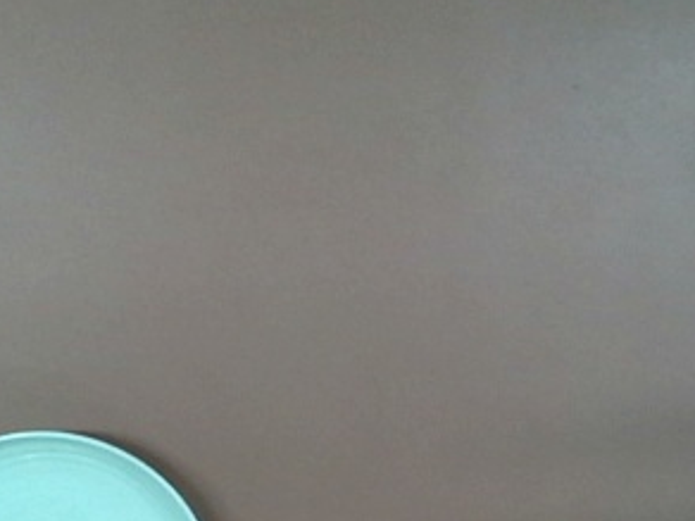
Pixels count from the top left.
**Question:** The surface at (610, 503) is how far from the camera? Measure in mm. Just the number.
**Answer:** 558

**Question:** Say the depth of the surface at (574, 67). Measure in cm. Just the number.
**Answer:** 55.7

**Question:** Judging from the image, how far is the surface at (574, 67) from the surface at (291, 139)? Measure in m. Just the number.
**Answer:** 0.168

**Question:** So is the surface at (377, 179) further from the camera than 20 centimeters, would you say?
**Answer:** yes

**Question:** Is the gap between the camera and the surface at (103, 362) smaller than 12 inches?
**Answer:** no

